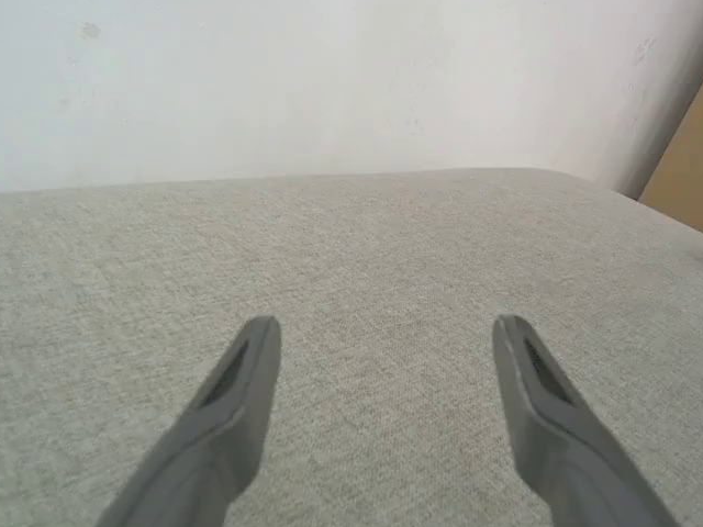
Prompt: Find the distance between the white wall at [145, 17] and the camera. (in centimetres) Tell me briefly.
Response: 37.8 cm, roughly.

Prompt: how about the spot at [390, 396], is it farther than 8 cm from the camera
Response: Yep

Prompt: Does the spot at [609, 110] fall at a range of less than 200 cm from the camera?
Response: Yep

